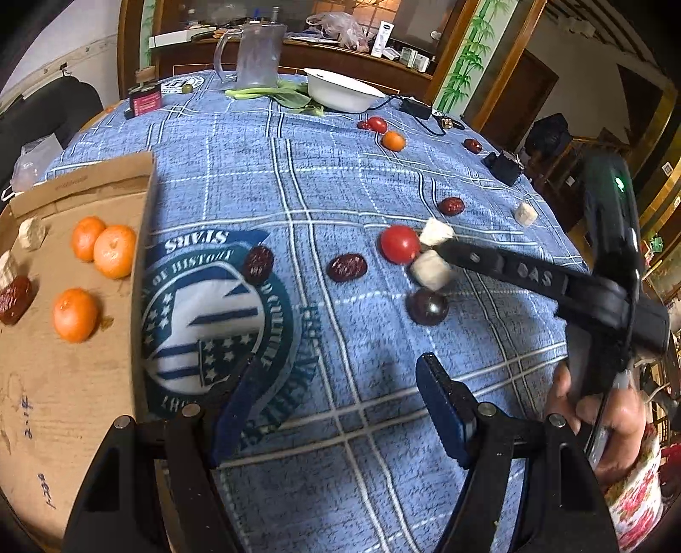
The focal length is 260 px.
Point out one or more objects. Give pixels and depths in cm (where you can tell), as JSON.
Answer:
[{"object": "red tomato", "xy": [399, 243], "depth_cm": 18.9}, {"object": "cardboard tray", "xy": [64, 403]}, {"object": "dark round fruit", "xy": [427, 306], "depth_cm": 16.7}, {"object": "pink box", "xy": [145, 102]}, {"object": "clear jug", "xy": [260, 52]}]

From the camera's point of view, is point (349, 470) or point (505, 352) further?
point (505, 352)

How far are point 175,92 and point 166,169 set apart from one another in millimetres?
328

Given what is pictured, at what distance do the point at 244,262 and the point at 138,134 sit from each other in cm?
26.1

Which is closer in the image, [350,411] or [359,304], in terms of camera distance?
[350,411]

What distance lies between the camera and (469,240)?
0.253 meters

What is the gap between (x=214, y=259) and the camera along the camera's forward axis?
16.4 centimetres

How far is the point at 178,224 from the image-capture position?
17.2 cm

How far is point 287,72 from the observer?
0.700 meters

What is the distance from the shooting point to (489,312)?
20.2 centimetres

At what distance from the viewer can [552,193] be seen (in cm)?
216.9

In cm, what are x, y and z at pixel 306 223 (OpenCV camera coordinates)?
(-2.6, -5.0, 20.2)

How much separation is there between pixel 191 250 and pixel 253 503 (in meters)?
0.164

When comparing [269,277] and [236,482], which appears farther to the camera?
[269,277]

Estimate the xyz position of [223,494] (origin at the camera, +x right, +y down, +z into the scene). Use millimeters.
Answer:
(-58, 104, 90)

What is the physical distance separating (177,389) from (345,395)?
9.4 cm

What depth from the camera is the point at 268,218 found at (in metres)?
0.196

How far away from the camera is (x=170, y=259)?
155 mm
